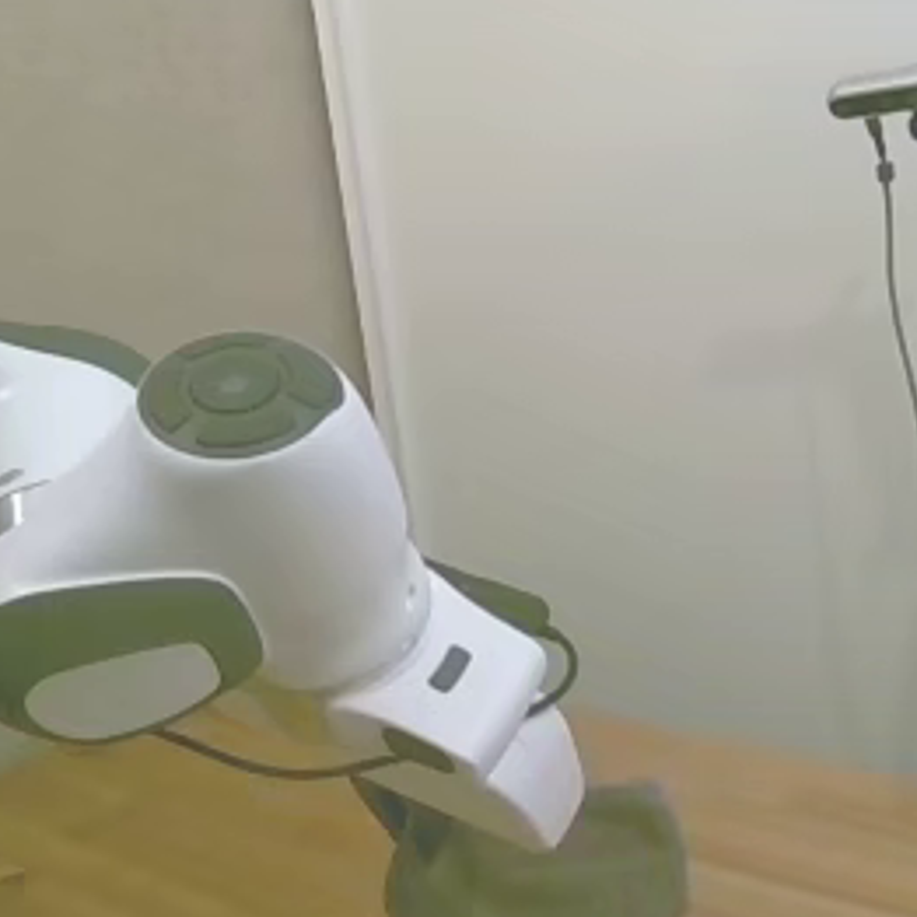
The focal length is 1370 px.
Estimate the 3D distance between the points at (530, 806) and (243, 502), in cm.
19.7
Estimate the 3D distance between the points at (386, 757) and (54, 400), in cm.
21.8
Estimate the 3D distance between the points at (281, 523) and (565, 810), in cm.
21.0
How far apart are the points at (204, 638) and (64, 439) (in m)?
0.103
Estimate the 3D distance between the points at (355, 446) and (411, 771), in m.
0.199
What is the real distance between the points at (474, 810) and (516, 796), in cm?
5.4
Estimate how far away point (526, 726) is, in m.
0.577
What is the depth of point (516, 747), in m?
0.572
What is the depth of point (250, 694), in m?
0.654
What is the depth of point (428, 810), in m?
0.676
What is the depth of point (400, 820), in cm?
69.8
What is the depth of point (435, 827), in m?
0.704
